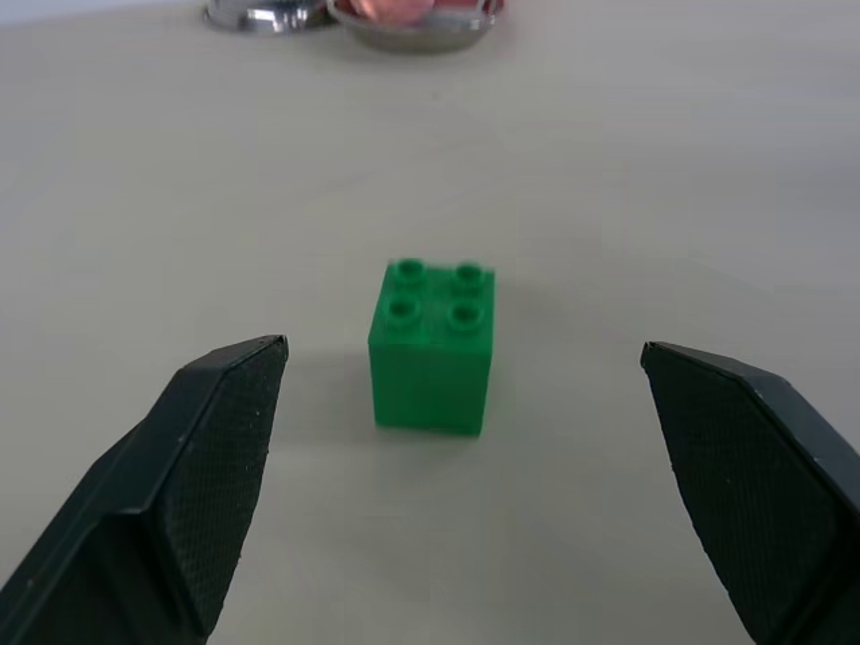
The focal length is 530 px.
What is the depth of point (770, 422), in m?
0.067
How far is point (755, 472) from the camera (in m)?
0.069
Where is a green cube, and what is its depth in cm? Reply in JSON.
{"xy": [432, 329], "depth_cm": 14.2}
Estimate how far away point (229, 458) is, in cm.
7.3
